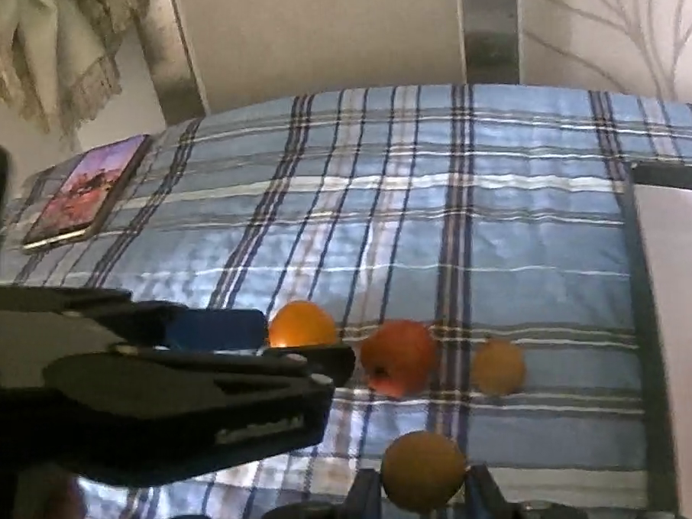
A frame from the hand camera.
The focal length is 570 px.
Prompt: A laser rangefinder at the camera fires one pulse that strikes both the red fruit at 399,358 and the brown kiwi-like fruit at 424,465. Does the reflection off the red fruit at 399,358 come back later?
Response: yes

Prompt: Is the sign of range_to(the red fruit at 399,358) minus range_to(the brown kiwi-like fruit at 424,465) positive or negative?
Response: positive

